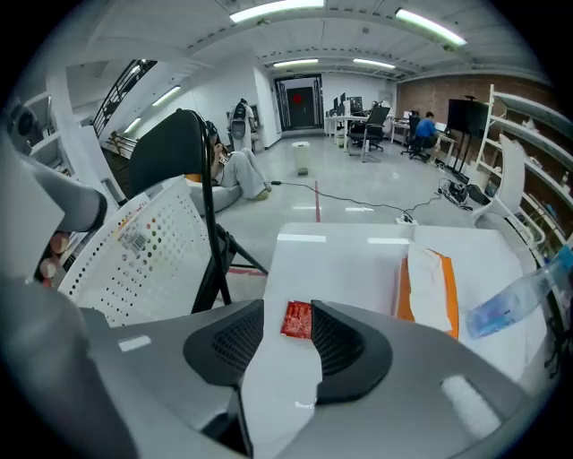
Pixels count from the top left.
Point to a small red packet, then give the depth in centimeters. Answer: [298, 318], 19 cm
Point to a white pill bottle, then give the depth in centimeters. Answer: No white pill bottle visible.
